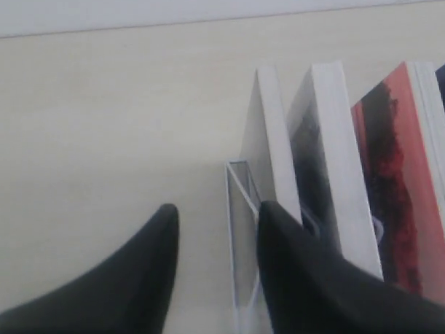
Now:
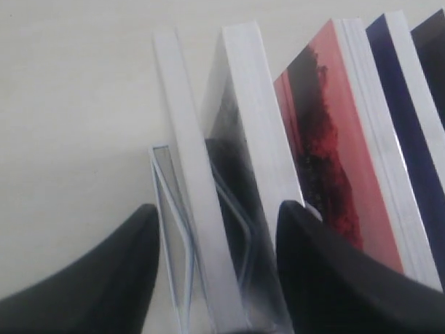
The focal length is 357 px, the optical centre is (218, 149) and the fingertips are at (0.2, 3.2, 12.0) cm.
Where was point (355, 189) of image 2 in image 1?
[415, 206]
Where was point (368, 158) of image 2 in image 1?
[429, 180]
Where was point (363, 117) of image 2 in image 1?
[428, 145]
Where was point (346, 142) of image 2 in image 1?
[410, 165]
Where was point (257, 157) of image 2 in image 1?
[332, 168]
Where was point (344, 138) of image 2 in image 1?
[409, 162]
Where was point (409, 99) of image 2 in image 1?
out of view
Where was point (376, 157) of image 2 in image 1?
[437, 179]
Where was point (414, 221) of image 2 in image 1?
out of view
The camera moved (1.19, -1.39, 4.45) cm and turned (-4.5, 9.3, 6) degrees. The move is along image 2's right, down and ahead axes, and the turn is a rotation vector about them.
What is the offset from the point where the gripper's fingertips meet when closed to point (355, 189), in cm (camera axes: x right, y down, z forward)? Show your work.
Same point in image 1: (415, 206)
Lens distortion: small
Corrected for the turn = (415, 206) rotated by (4.5, -9.3, -6) degrees = (347, 158)
Shift in y = 158 - 189 = -31 px
Pixels from centre = 158 - 149 = 9 px
Depth = (focal length * move down - pixels from centre * move ahead) / shift = (357 * (-1.39) - 9 * 4.45) / (-31) = (-496.23 - 40.05) / (-31) = -536.28 / (-31) = 17.3 cm
Right of the camera = (x - centre x) * depth / focal length = (355 - 218) * 17.3 / 357 = 6.6 cm
Down from the camera = (y - centre y) * depth / focal length = (189 - 149) * 17.3 / 357 = 1.9 cm
From the fingertips = (right, down, depth) - fingertips = (6.6, 1.9, 17.3) - (0.2, 3.2, 12.0) = (6.4, -1.3, 5.3) cm
Between the fingers? no
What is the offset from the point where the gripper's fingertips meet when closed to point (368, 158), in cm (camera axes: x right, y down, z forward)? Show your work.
Same point in image 1: (429, 180)
Lens distortion: small
Corrected for the turn = (429, 180) rotated by (4.5, -9.3, -6) degrees = (357, 133)
Shift in y = 133 - 158 = -25 px
Pixels from centre = 133 - 149 = -16 px
Depth = (focal length * move down - pixels from centre * move ahead) / shift = (357 * (-1.39) - (-16) * 4.45) / (-25) = (-496.23 - (-71.2)) / (-25) = -425.03 / (-25) = 17.0 cm
Right of the camera = (x - centre x) * depth / focal length = (368 - 218) * 17.0 / 357 = 7.1 cm
Down from the camera = (y - centre y) * depth / focal length = (158 - 149) * 17.0 / 357 = 0.4 cm
From the fingertips = (right, down, depth) - fingertips = (7.1, 0.4, 17.0) - (0.2, 3.2, 12.0) = (6.9, -2.8, 5.0) cm
Between the fingers? no
